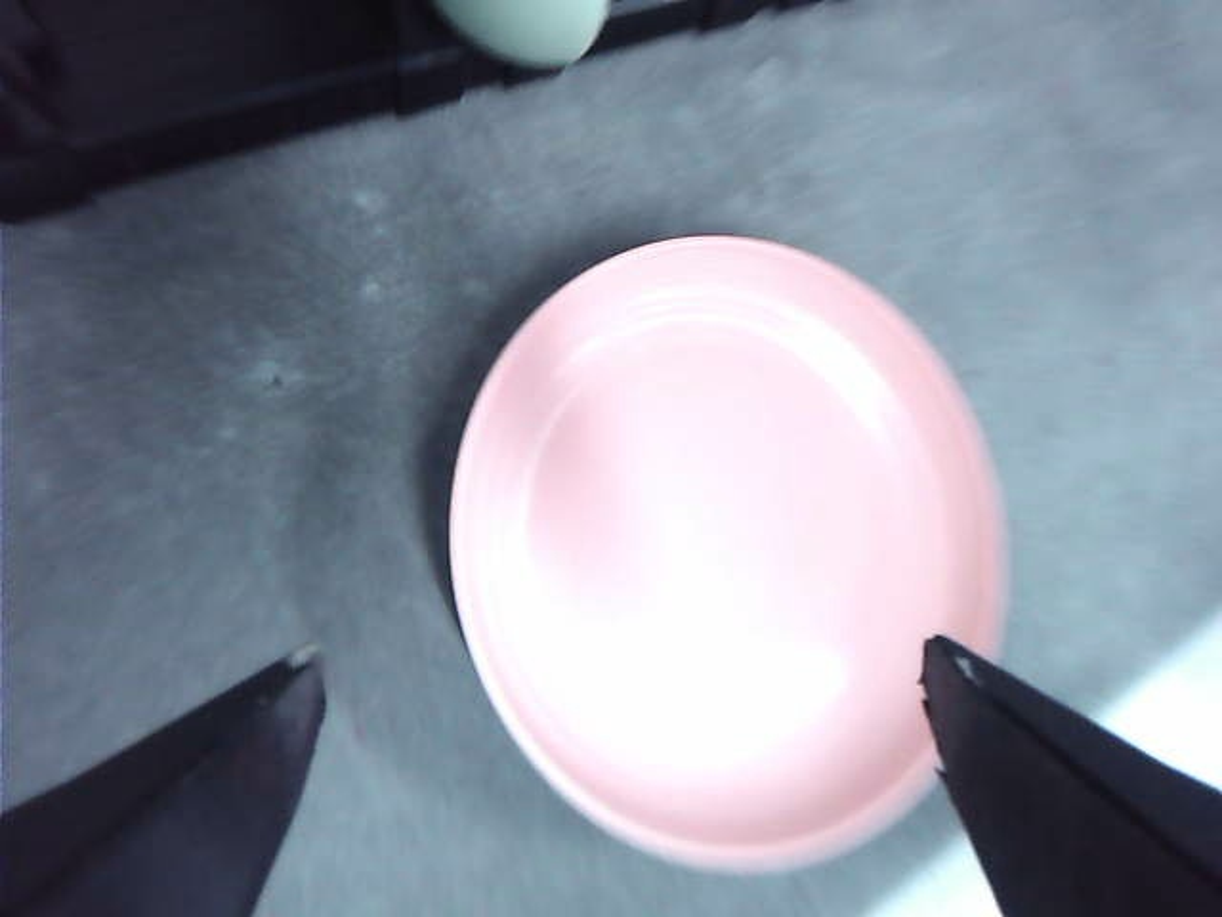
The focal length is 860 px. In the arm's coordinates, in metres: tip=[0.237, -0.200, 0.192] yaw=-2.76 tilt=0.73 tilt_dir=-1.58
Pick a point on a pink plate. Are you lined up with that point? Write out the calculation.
Pink plate: pixel (726, 545)
Going straight down, the gripper lands at: (460, 705)
Offset right in the picture ≈ 0.090 m
Offset up in the picture ≈ 0.055 m
Picture right, in the arm's axes = (cos(yaw), sin(yaw)) = (cos(-2.76), sin(-2.76)) = (-0.928, -0.372)
Picture up, in the arm's axes = (-sin(yaw), cos(yaw)) = (0.372, -0.928)
Move = offset right * picture right + offset up * picture up = 0.090 * (-0.928, -0.372) + 0.055 * (0.372, -0.928) = (-0.063, -0.085) m
New position = tip + move = (0.237, -0.200) + (-0.063, -0.085) = (0.174, -0.285) m
Length of the move = sqrt((-0.063)^2 + (-0.085)^2) = 0.106 m
Lined up (within 0.02 m)? 0.106 >= 0.02, so no
